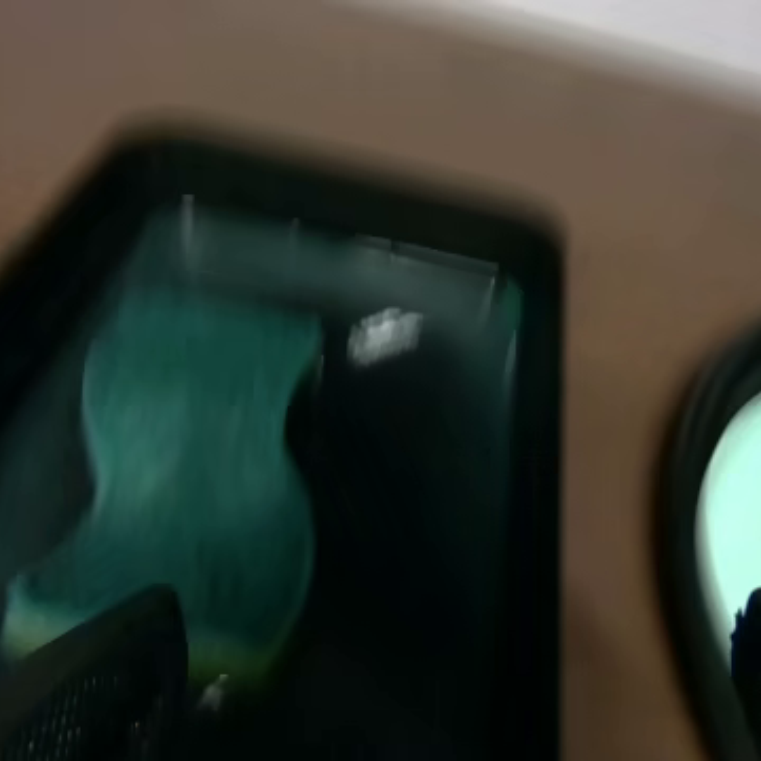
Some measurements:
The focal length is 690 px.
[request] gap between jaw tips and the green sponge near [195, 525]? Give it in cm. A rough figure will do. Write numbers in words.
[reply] thirteen centimetres
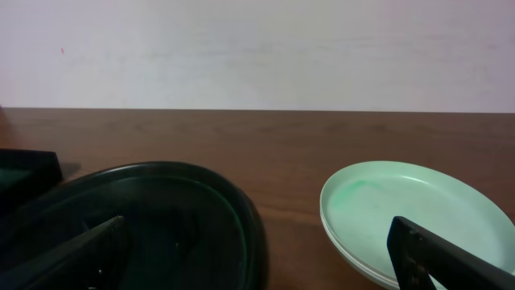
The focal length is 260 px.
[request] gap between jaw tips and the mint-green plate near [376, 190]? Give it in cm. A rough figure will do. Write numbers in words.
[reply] twenty-nine centimetres
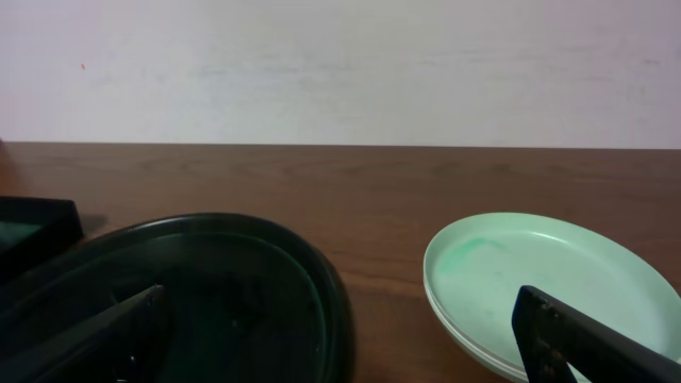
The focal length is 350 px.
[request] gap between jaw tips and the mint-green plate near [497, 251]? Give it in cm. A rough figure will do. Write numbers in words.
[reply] twenty-nine centimetres
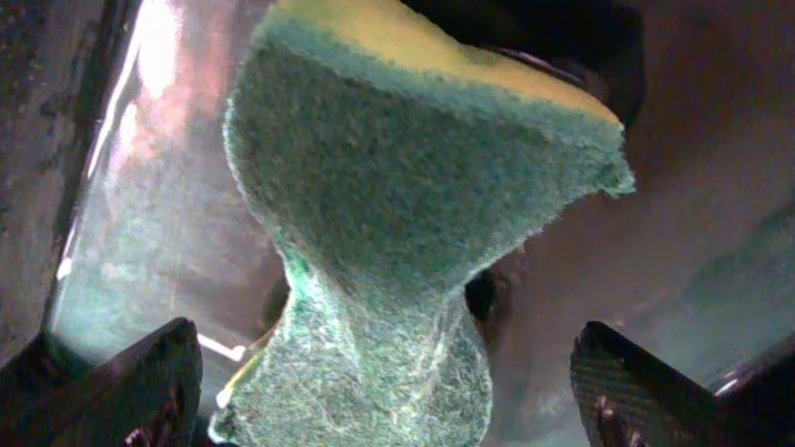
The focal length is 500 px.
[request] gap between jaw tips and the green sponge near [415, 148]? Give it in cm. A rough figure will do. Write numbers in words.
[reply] four centimetres
